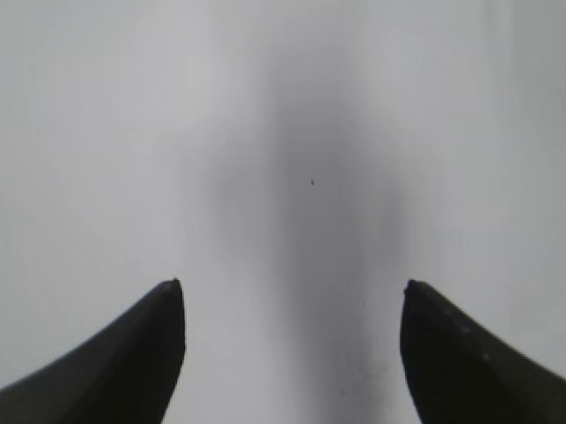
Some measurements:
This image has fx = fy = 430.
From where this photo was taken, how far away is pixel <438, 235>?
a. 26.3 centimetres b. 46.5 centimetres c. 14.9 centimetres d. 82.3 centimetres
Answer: a
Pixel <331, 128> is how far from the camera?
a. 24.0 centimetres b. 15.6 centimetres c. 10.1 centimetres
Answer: a
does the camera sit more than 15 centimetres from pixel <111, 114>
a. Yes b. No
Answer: a
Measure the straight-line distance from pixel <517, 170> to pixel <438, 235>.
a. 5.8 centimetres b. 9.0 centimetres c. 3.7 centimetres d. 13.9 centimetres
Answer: a
